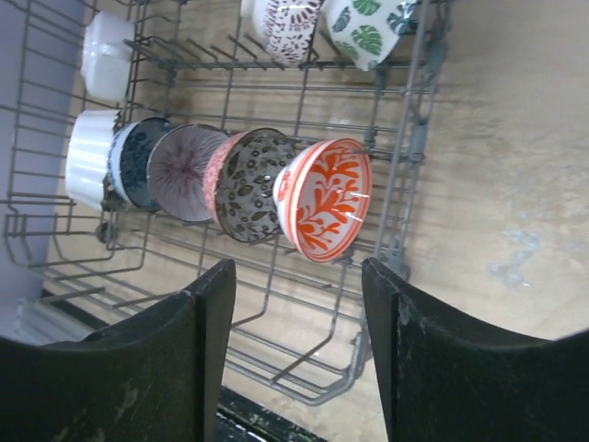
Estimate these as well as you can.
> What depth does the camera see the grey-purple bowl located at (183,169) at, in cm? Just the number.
44.7
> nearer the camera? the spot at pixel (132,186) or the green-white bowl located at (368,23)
green-white bowl located at (368,23)
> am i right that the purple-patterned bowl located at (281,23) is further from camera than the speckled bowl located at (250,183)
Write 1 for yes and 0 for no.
0
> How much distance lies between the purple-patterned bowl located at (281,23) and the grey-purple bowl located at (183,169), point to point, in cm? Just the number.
21.6
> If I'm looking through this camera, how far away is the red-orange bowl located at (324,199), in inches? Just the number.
13.8
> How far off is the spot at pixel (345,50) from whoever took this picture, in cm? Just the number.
31.3
